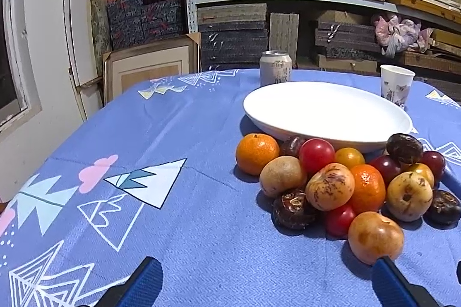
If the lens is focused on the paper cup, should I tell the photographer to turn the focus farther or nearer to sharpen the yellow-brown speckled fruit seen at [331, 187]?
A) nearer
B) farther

A)

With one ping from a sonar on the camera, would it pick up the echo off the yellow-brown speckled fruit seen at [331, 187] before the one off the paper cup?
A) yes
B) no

A)

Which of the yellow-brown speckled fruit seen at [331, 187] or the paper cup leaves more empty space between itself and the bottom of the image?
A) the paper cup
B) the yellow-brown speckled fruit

A)

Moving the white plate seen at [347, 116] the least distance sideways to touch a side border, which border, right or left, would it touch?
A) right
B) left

A)

